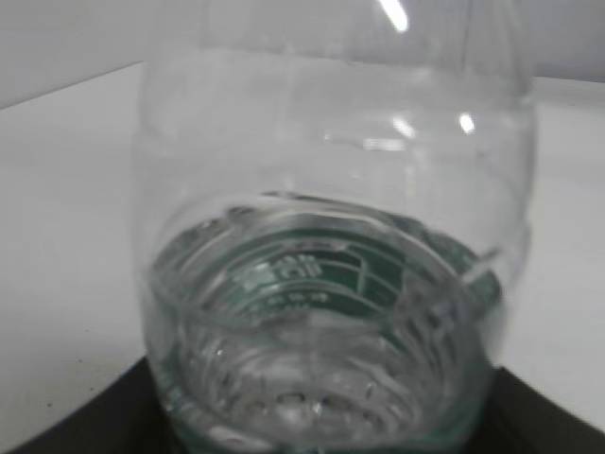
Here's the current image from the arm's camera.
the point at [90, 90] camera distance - 0.46m
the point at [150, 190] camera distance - 0.29m
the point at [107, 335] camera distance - 0.19m
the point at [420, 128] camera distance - 0.39m
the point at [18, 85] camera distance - 0.42m
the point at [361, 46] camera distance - 0.48m
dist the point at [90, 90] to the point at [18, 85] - 0.06m
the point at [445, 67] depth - 0.49m
